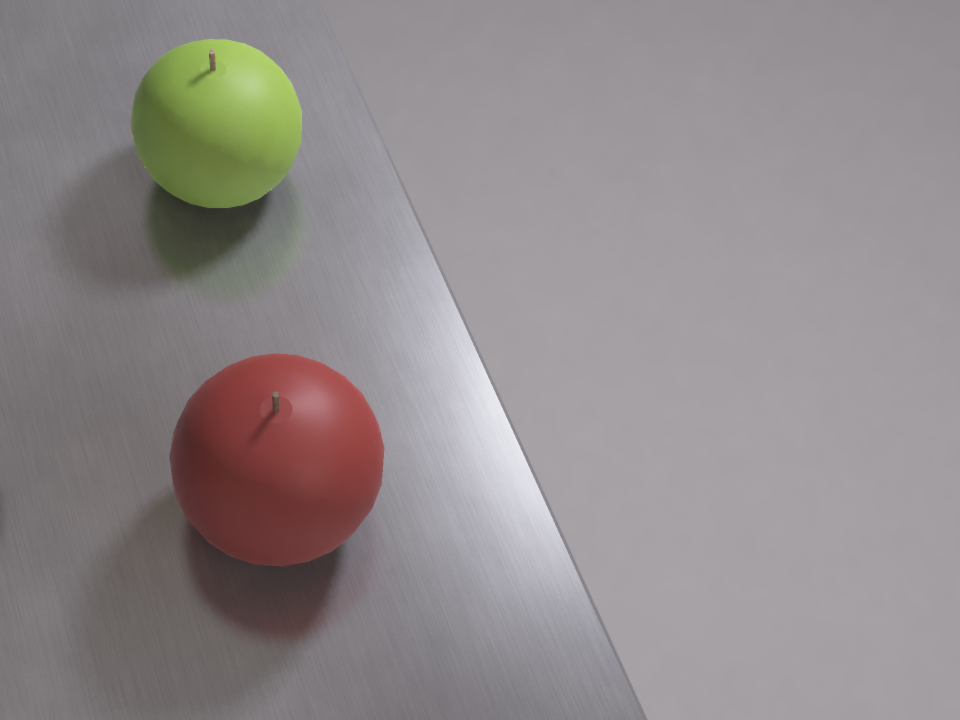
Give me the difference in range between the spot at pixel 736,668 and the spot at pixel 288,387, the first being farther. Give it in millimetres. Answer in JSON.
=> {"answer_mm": 895}
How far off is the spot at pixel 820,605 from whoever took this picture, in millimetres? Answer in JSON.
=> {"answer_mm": 1462}
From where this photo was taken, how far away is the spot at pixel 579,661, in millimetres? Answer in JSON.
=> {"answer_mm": 553}
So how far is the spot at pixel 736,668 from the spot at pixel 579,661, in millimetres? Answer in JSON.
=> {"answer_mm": 908}
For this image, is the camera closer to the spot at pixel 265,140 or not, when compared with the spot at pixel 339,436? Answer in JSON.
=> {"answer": false}
